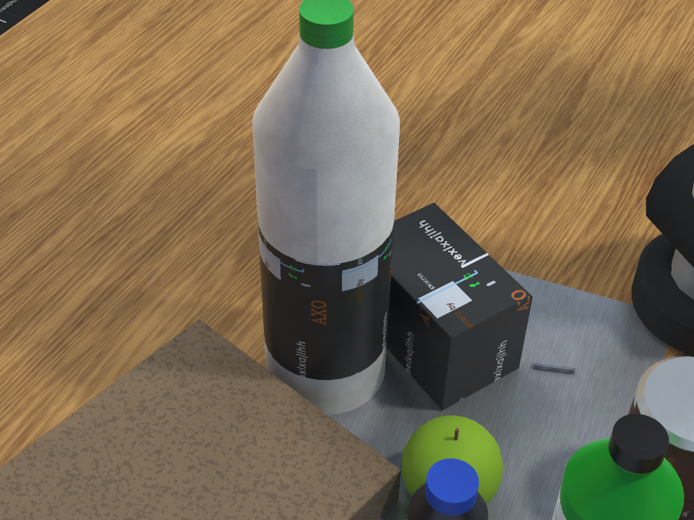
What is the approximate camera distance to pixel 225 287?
91.1cm

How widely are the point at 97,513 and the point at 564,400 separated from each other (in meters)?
0.338

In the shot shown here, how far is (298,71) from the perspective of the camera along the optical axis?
0.648 metres

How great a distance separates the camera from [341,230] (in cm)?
69.5

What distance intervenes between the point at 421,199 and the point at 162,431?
33.0 cm

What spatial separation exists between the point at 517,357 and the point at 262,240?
0.224 metres

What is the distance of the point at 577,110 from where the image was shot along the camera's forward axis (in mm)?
1074

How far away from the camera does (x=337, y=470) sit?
29.52 inches

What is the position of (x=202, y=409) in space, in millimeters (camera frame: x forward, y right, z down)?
(782, -98, 101)

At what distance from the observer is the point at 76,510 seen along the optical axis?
0.726 metres

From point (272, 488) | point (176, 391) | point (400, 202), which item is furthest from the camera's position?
point (400, 202)

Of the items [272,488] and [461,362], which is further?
[461,362]

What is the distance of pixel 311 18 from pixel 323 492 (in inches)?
11.85

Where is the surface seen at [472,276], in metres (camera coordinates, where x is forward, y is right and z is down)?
(0.812, 0.088, 0.011)

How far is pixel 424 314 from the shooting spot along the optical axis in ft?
2.595

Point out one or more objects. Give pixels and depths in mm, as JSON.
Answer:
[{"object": "box", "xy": [452, 308], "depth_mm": 790}]

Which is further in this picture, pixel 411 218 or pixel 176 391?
pixel 411 218

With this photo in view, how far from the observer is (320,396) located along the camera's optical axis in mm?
811
